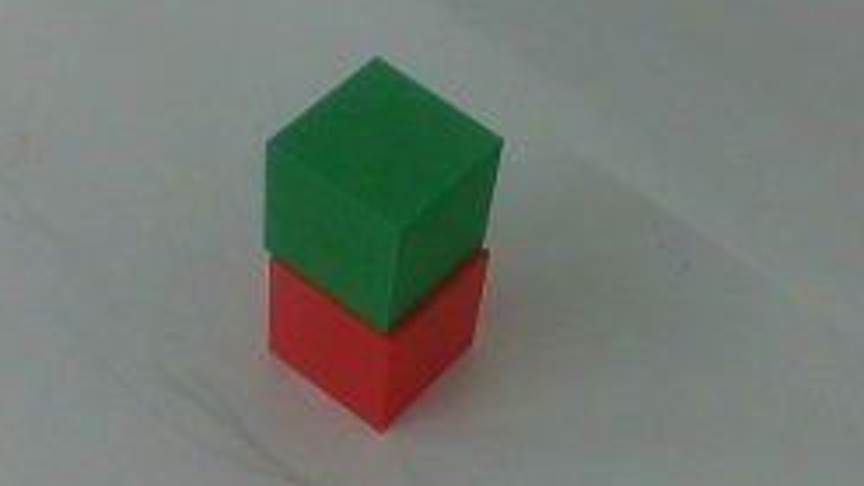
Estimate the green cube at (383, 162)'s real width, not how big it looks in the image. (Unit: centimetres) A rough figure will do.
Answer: The green cube at (383, 162): about 7cm.
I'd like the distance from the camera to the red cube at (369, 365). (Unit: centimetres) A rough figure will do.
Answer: Roughly 51cm.
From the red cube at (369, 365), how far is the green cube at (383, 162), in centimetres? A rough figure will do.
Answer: My estimate is 8cm.
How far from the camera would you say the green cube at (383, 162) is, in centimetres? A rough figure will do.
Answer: I'd estimate 46cm.
